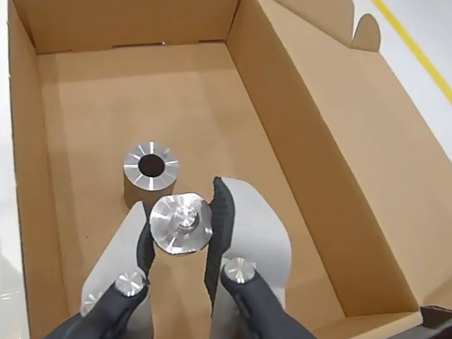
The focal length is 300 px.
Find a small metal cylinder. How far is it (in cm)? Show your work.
Pixel: (150, 164)
Edges: (123, 175), (177, 175)
Size in pixels = 177 − 123 = 54 px
Real size ≈ 3.5 cm
Distance from the camera = focal length × real size ÷ size in pixels = 300 × 3.5 ÷ 54 = 19.4 cm
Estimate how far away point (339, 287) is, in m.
0.23
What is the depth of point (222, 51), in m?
0.33
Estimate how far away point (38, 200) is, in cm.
19.9
